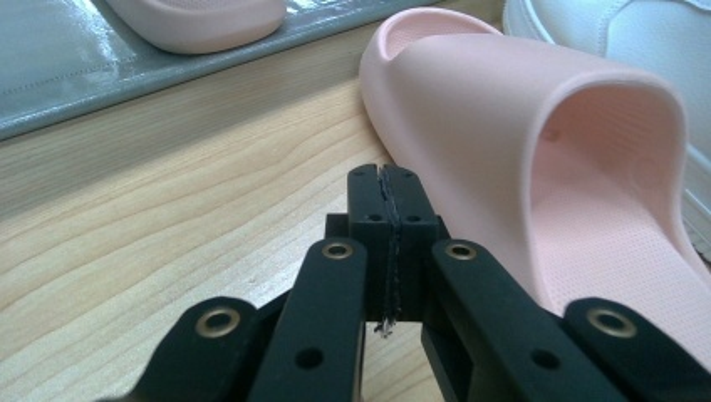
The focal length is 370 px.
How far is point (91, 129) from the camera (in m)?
0.178
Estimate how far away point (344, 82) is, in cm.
22.3
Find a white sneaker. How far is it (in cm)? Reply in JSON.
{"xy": [648, 34], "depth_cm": 19.1}
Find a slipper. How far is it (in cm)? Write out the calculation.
Pixel: (192, 27)
Edge pixels: (131, 26), (277, 26)
Size in the image = 277 − 131 = 146 px
Physical size ≈ 7.9 cm
Depth = focal length × physical size / size in the image = 370 × 7.9 / 146 = 20.0 cm
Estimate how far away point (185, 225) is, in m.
0.158
